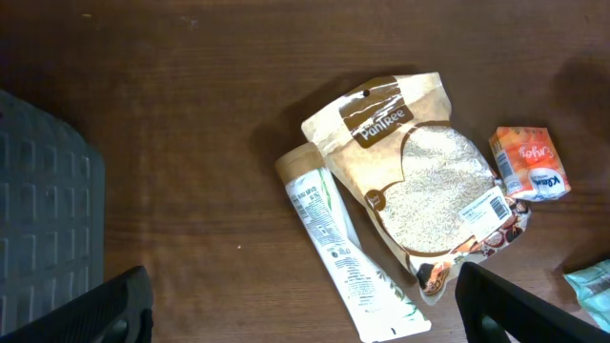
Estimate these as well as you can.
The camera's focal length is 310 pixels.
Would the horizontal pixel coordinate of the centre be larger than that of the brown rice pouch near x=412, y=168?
no

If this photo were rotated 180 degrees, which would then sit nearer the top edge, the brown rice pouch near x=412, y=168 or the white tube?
the white tube

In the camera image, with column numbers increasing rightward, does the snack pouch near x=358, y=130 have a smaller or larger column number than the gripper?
larger

